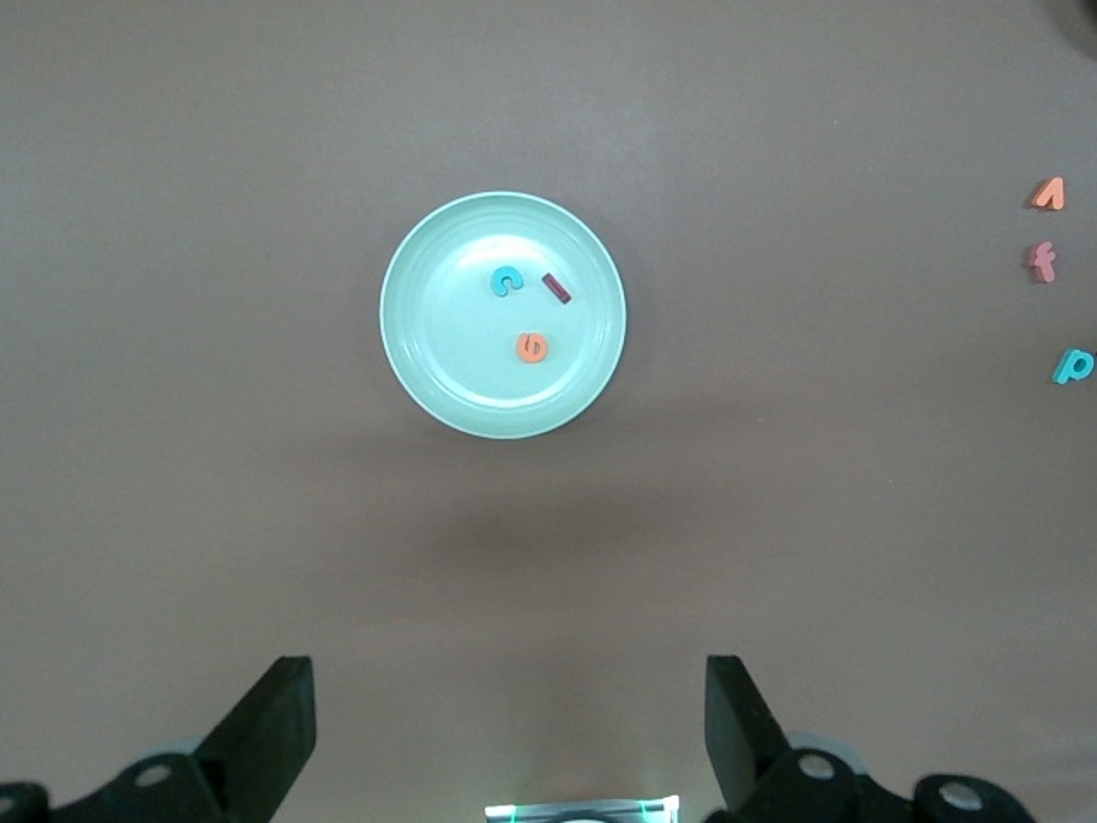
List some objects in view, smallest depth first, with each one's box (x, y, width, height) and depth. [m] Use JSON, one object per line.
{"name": "blue letter", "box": [492, 266, 33, 31], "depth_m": 0.539}
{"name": "turquoise plate", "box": [379, 192, 247, 247], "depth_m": 0.549}

